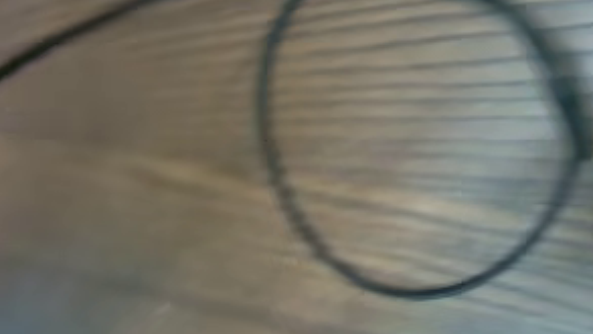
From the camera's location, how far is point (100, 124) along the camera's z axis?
382mm

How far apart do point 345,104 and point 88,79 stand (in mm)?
157

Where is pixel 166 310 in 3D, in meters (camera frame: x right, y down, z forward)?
(-0.072, 0.082, 0.377)

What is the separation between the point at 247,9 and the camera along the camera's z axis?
323 mm

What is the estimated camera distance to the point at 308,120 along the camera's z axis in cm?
31.3

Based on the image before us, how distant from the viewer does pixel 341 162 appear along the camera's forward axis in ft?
1.007

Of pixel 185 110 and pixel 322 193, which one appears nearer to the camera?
pixel 322 193

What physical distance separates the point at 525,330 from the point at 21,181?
0.310 metres

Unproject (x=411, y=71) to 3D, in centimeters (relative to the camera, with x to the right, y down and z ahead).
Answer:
(5.0, -4.0, 28.3)

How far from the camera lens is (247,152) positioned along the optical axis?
1.094 feet

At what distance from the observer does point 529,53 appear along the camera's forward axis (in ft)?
0.841

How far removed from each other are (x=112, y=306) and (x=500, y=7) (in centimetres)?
27.6

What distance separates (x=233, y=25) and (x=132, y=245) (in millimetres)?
139

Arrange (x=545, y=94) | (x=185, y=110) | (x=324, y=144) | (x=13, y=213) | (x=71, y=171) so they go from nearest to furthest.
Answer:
(x=545, y=94) → (x=324, y=144) → (x=185, y=110) → (x=71, y=171) → (x=13, y=213)

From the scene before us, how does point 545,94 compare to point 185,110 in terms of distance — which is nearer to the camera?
point 545,94

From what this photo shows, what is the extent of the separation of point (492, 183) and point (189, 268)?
0.175 metres

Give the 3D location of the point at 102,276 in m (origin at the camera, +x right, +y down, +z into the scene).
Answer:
(-0.112, 0.065, 0.399)

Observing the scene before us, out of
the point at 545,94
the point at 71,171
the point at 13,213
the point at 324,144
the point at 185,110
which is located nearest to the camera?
the point at 545,94

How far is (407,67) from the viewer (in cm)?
28.4

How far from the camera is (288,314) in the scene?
333 millimetres

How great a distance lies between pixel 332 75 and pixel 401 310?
0.112 meters

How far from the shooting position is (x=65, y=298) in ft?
1.371

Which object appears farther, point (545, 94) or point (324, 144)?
point (324, 144)
